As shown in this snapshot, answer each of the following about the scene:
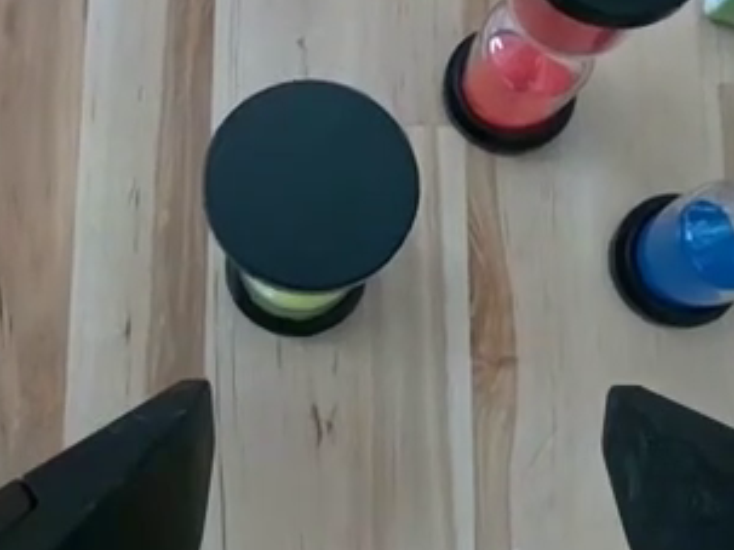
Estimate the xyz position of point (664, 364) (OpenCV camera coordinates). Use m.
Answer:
(0.102, 0.031, 0.271)

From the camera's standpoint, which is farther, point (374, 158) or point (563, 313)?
point (563, 313)

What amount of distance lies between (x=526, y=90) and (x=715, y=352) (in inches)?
4.45

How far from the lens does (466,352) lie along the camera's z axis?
264 mm

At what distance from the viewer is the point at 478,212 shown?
273 mm

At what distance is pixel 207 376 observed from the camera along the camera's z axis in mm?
254

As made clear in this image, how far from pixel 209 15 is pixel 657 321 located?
0.19 meters

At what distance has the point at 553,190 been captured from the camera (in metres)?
0.28

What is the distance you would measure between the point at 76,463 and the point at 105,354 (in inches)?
7.16

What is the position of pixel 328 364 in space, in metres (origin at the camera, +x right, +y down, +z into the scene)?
(-0.013, 0.030, 0.259)

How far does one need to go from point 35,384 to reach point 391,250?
0.14m

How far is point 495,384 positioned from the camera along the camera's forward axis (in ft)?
0.86

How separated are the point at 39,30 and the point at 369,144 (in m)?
0.16

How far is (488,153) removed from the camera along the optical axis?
27.8cm

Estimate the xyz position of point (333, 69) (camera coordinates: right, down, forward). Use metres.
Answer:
(-0.012, -0.072, 0.277)

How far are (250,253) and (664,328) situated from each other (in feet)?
0.56

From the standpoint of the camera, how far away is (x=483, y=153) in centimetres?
27.7

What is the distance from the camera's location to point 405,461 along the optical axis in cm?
25.6

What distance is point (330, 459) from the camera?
0.830ft

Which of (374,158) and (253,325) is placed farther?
(253,325)
